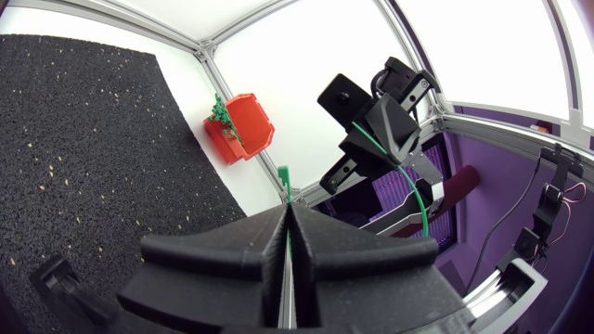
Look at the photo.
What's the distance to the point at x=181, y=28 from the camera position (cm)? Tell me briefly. It's about 52.1 cm away.
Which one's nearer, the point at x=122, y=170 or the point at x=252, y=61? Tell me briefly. The point at x=122, y=170, it seems.
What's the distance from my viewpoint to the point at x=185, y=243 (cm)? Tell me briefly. About 4.4 cm from the camera.
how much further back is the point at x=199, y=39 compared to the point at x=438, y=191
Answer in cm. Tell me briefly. The point at x=199, y=39 is farther by 26.5 cm.
